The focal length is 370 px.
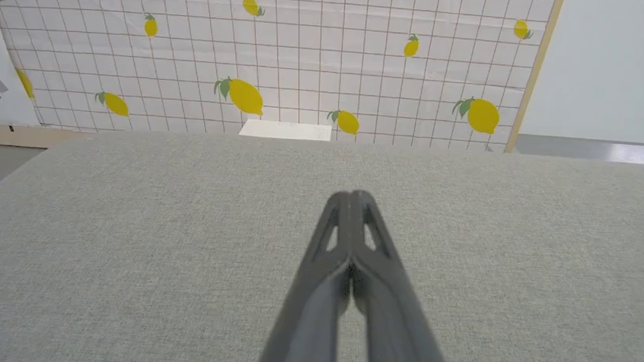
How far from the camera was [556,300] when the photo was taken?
0.24 meters

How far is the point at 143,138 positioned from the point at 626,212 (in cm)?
51.0

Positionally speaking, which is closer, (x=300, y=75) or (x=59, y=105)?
(x=300, y=75)

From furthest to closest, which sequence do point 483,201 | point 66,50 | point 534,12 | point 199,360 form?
point 66,50
point 534,12
point 483,201
point 199,360

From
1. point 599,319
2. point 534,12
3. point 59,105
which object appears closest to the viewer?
point 599,319

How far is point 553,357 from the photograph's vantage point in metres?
0.21

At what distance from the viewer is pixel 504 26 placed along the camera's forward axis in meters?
0.79

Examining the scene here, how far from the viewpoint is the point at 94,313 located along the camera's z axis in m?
0.23

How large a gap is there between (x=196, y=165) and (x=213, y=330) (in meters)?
0.20

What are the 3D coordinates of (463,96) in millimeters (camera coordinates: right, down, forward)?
(342, -206, 886)

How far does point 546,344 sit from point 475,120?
786 mm

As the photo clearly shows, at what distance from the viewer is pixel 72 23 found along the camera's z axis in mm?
864

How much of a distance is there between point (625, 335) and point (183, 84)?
951 millimetres

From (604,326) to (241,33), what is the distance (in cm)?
83.9

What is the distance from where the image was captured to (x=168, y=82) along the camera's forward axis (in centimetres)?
93.1

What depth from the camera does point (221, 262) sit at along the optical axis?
269 mm

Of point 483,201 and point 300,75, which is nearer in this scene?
point 483,201

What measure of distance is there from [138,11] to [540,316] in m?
0.95

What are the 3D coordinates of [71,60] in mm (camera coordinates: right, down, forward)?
(-618, -298, 917)

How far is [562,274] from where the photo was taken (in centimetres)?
26.2

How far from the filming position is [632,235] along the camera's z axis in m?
0.30

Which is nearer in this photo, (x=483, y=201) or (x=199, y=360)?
(x=199, y=360)

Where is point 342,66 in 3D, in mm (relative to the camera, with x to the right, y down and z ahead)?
(49, -272, 872)
